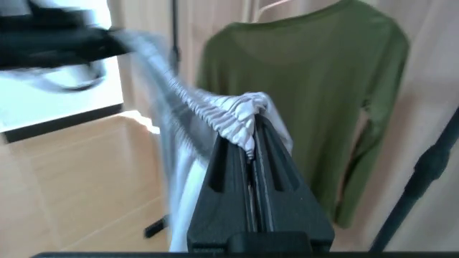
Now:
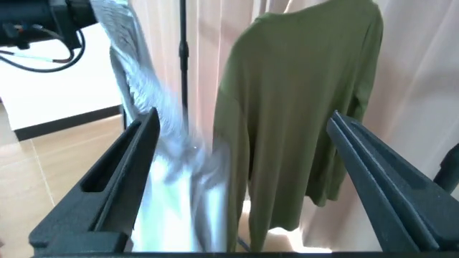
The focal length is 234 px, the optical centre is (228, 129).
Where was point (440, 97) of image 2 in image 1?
[418, 105]
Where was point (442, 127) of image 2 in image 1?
[420, 134]
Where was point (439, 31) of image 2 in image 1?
[416, 45]
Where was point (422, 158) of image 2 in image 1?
[402, 162]
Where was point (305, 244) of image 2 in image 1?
hidden
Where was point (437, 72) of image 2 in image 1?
[415, 82]
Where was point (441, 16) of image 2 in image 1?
[417, 31]
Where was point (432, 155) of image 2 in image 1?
[412, 160]
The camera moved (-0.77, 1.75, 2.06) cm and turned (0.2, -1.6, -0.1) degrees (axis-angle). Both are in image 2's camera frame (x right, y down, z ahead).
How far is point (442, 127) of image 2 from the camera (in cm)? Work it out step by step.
Match in image 1: (420, 134)
Lens distortion: small
With the camera's turn undone = (420, 134) rotated by (-0.2, 1.6, 0.1) degrees = (431, 135)
Shift in x = 431 − 442 = -11 px
Pixels from centre = 431 − 228 = 203 px
Depth = (focal length × move right − pixels from centre × move ahead) / shift = (234 × (-0.77) − 203 × 2.06) / (-11) = (-180.18 − 418.18) / (-11) = -598.36 / (-11) = 54.4 cm
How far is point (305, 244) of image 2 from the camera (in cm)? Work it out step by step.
Match in image 1: hidden, so can't triangulate
Depth ≈ 100.9 cm
